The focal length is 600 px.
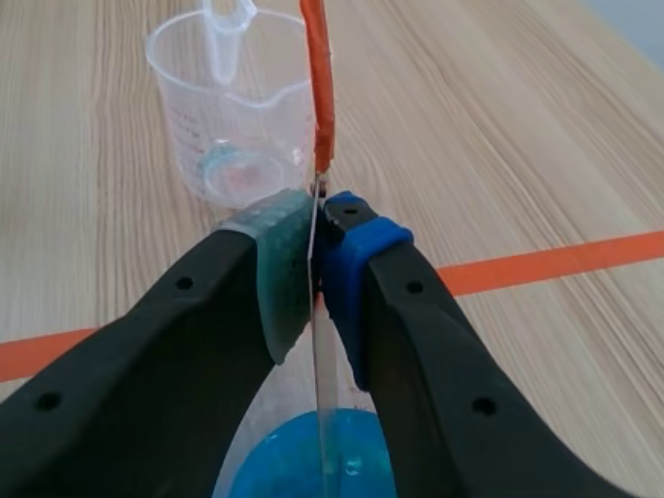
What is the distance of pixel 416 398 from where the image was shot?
0.074 m

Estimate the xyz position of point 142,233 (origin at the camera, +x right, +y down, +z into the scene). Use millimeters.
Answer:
(-102, -9, 329)

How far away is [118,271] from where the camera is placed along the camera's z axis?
311mm

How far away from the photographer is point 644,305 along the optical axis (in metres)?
0.324

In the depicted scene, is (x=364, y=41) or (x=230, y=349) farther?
(x=364, y=41)

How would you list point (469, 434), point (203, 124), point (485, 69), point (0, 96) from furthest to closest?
point (485, 69), point (0, 96), point (203, 124), point (469, 434)

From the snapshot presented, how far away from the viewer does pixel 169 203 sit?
0.345 metres

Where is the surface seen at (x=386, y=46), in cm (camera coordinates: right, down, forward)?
(4.5, -16.9, 48.5)

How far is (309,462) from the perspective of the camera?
0.752 ft

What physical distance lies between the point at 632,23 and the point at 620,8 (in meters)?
0.032

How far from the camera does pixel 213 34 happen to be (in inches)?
13.29

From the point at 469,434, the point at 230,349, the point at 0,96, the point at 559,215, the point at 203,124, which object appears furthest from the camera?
the point at 0,96

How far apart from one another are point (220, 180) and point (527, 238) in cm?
18.2

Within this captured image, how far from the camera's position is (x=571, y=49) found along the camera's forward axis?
516 millimetres

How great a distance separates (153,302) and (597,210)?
35.1 cm

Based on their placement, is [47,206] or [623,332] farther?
[47,206]

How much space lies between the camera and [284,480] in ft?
0.742

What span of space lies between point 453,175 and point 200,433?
1.044ft

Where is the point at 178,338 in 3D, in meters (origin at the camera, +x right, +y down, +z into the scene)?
(-0.020, 0.012, 0.081)

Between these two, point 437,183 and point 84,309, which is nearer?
point 84,309

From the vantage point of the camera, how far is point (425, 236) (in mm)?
345

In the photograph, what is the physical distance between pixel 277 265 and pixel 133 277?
219 mm

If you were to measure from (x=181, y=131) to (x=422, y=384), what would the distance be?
0.258 m
